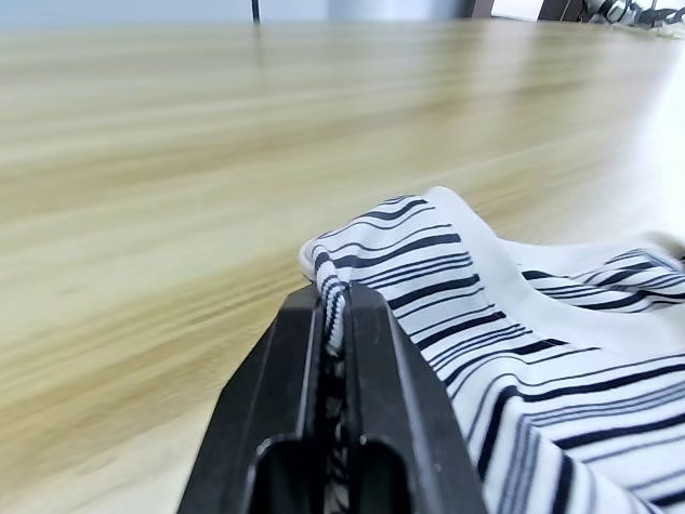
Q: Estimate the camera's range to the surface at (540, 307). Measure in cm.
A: 11.2 centimetres or so.
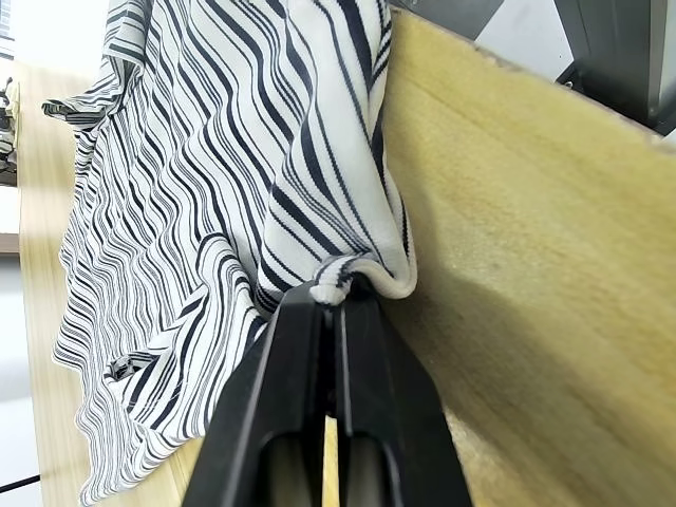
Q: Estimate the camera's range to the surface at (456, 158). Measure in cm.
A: 8.0 centimetres or so.
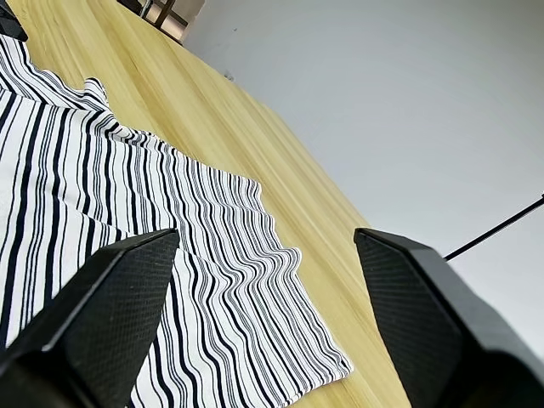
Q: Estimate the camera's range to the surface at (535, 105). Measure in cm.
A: 104.2 centimetres or so.
